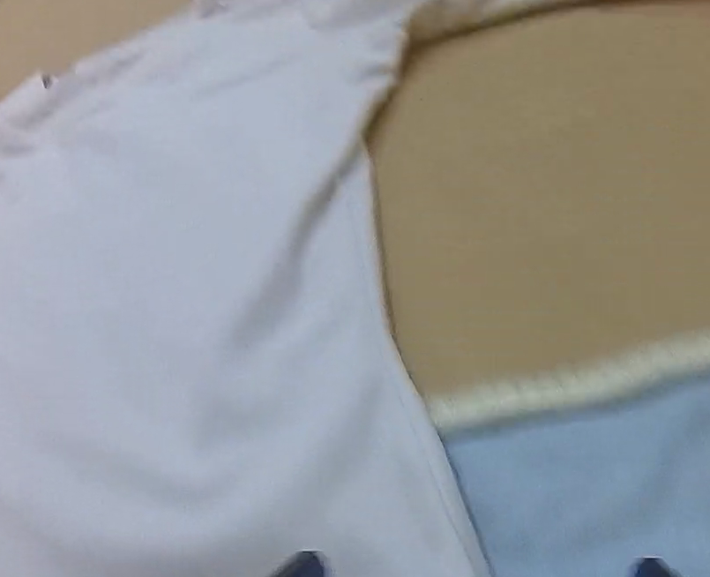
Estimate how far from the lens the surface at [263, 217] is. Use mm. Tell me briefly. -> Estimated at 301 millimetres.
Estimate how far from the lens the surface at [115, 112] is. Use mm. Tell me briefly. -> Estimated at 398 millimetres.
Estimate how far from the lens the surface at [31, 494] is. Use mm. Tell me briefly. -> Estimated at 274 millimetres.
Estimate how far from the lens the surface at [357, 245] is. Use mm. Tell me briefly. -> Estimated at 289 millimetres.
Estimate how far from the lens the surface at [423, 95] is. Use mm. Tell me briefly. -> Estimated at 356 millimetres.
Estimate how far from the lens the surface at [391, 133] is. Use mm. Tell me briefly. -> Estimated at 343 millimetres.
Could you estimate how far the surface at [48, 202] is from the camera in mm? Tell me briefly. -> I'd estimate 368 millimetres.
Give me the direct distance from the surface at [357, 245] to the surface at [115, 112]. Use mm. Tell me briefly. -> Somewhere around 215 millimetres.
